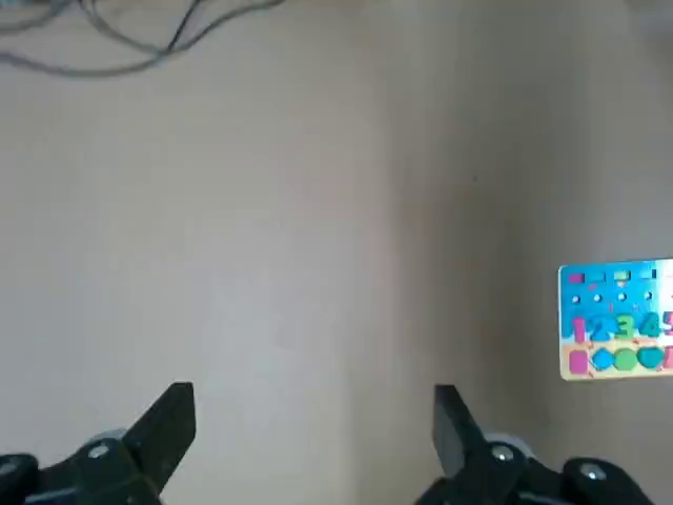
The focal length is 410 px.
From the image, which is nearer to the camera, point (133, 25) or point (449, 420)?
point (449, 420)

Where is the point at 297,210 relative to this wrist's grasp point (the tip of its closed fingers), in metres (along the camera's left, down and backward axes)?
(0.053, -0.122, -0.457)

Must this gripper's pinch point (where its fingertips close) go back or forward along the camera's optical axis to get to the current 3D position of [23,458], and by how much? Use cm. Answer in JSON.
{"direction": "back", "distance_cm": 6.0}

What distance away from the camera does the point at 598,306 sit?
61.7cm

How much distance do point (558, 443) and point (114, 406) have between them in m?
0.703

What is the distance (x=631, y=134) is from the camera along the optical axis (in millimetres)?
599

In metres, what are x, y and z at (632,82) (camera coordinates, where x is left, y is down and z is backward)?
(-0.432, -0.258, -0.594)

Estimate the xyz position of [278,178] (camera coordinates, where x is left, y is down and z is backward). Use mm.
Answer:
(90, -120, -610)

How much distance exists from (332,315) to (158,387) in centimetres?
29.7

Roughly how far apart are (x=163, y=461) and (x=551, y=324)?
24.84 inches

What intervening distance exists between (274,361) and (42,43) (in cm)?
58.5

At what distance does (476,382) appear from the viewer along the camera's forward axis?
0.628 m

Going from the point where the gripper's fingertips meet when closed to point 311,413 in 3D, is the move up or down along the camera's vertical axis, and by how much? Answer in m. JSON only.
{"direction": "down", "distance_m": 0.192}

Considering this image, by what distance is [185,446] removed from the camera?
0.131 metres

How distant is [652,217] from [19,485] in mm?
759

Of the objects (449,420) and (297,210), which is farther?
(297,210)

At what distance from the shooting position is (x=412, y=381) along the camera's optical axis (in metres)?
0.629

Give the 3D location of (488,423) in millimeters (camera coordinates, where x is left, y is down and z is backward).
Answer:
(-234, 258, -633)

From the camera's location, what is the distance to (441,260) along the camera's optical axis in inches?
24.23

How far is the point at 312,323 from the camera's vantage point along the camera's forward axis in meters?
0.624

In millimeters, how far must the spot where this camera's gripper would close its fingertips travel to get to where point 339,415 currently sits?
516

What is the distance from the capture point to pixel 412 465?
0.639 m

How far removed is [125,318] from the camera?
0.627 meters

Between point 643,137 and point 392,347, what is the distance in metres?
0.486

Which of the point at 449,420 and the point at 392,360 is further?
the point at 392,360
